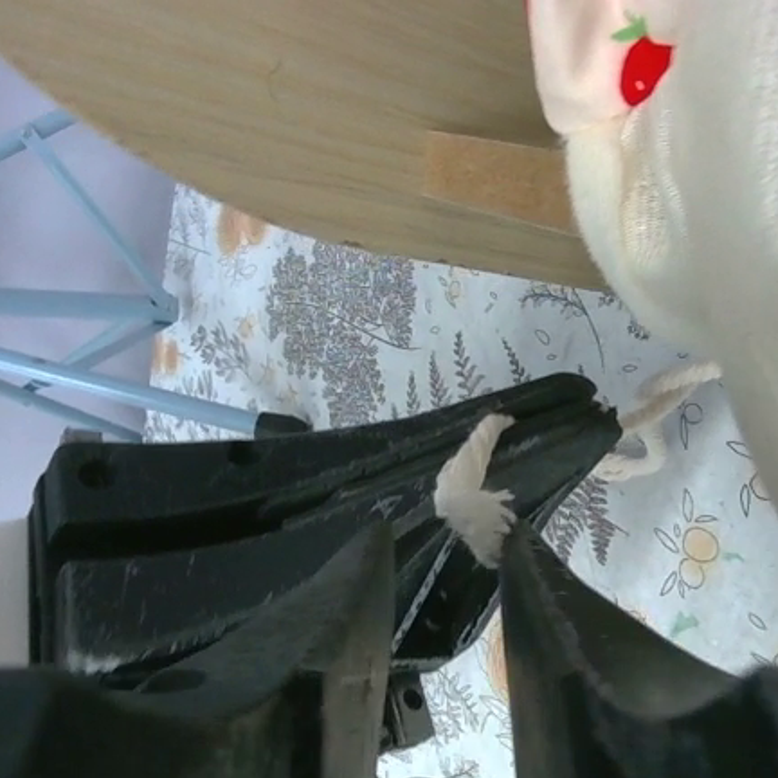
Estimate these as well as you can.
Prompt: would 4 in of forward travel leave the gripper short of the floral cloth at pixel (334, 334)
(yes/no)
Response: Yes

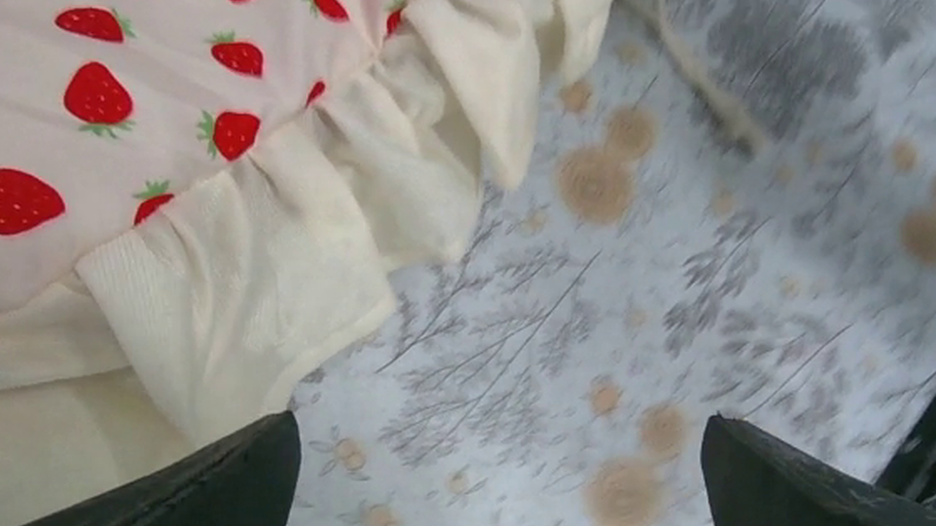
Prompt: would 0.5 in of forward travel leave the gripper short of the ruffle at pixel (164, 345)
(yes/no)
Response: Yes

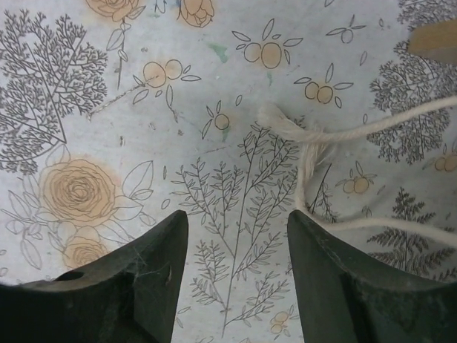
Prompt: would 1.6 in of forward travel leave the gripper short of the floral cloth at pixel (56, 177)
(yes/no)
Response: No

